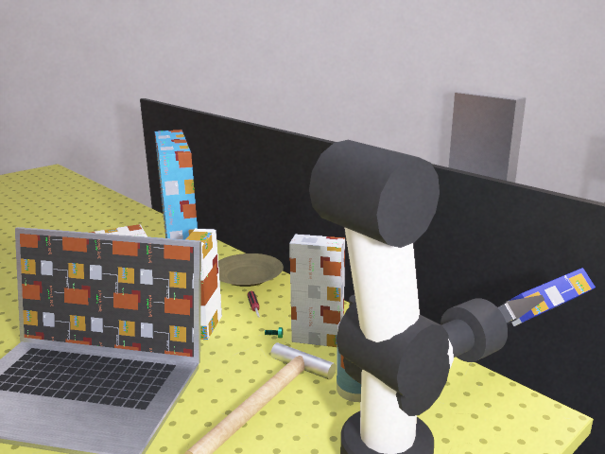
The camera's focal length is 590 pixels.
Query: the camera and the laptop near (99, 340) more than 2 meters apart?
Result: no
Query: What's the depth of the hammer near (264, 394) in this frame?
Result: about 0.867 meters
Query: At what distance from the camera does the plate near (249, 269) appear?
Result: about 1.308 meters
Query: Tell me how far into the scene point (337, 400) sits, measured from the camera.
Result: about 0.889 meters
